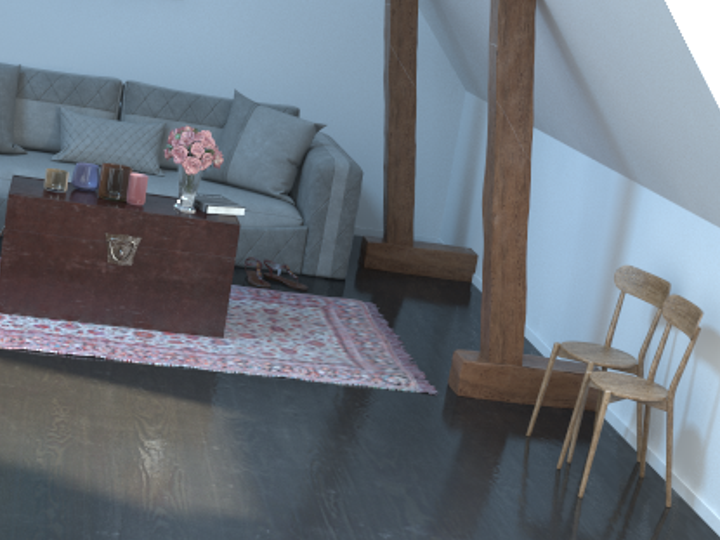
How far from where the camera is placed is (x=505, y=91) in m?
5.95

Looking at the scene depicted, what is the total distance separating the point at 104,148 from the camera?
7.96 metres

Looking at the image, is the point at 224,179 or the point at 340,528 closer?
the point at 340,528

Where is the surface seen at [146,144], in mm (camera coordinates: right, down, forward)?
(-1090, -640, 8042)

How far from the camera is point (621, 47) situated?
5.23 m

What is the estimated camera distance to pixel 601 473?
18.1 feet

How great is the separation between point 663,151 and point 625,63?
403mm

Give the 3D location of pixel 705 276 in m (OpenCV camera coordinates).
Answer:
(1.24, 0.02, 5.47)

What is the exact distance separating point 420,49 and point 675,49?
14.6 feet

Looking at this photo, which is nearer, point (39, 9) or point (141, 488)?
point (141, 488)

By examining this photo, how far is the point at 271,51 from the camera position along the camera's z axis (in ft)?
29.2

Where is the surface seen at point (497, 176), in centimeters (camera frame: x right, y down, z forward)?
(54, -37, 602)

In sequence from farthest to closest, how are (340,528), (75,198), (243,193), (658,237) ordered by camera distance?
(243,193)
(75,198)
(658,237)
(340,528)

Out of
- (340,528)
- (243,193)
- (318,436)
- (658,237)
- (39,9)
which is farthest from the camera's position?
(39,9)

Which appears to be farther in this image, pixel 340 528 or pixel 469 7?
pixel 469 7

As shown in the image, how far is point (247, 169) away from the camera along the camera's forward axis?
8.02 m

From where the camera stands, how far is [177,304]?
6408 mm

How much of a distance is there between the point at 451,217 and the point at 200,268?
2964 mm

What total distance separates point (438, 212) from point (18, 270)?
3542mm

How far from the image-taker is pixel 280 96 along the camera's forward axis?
8.96m

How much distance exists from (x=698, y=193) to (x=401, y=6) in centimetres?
302

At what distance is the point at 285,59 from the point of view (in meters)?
8.91

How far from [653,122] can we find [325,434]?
1.61m
